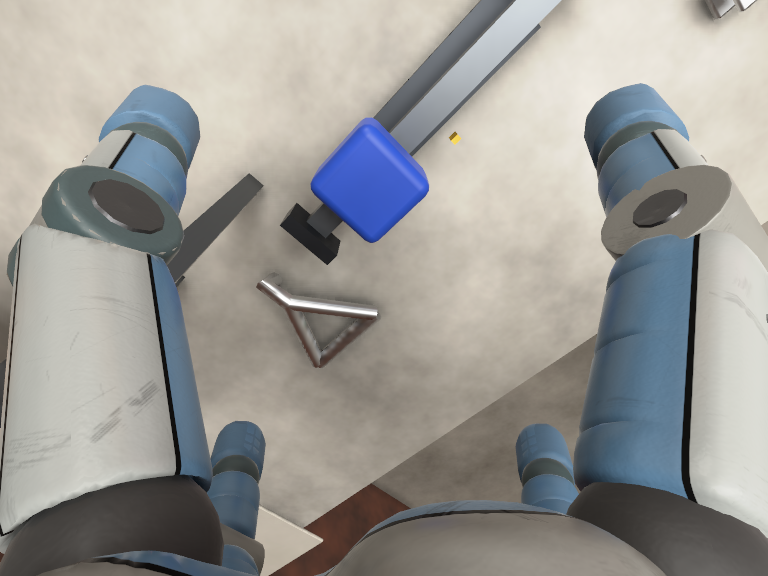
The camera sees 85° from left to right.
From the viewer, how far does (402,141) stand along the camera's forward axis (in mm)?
303

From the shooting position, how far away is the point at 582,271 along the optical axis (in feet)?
1.36

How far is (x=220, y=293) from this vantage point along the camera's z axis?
430mm

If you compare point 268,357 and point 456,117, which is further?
point 268,357

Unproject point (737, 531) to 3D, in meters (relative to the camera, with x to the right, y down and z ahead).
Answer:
(0.036, 0.025, 0.042)

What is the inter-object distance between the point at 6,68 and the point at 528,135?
422mm

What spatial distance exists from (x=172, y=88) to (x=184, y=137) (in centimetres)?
28.5

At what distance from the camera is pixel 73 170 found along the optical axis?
0.07m

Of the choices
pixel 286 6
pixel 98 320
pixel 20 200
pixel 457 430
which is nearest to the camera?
pixel 98 320

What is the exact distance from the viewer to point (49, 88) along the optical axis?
1.108 feet

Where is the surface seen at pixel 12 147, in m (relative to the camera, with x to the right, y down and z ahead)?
(-0.318, -0.120, 0.360)

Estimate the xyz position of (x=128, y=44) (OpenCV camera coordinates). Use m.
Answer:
(-0.196, -0.187, 0.323)

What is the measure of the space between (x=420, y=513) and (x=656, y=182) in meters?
0.07

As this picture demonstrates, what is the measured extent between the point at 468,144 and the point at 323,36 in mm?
142

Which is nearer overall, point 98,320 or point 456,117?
point 98,320

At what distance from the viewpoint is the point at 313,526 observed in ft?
4.82

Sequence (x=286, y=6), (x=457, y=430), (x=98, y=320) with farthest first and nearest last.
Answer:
1. (x=457, y=430)
2. (x=286, y=6)
3. (x=98, y=320)

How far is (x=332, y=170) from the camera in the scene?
26.8 centimetres

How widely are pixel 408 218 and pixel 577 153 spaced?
0.15 metres

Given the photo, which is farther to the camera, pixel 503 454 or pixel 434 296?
pixel 503 454

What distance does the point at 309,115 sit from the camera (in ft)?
1.14

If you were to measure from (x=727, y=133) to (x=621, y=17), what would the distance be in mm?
138

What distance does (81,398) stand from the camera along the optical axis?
5.0 centimetres
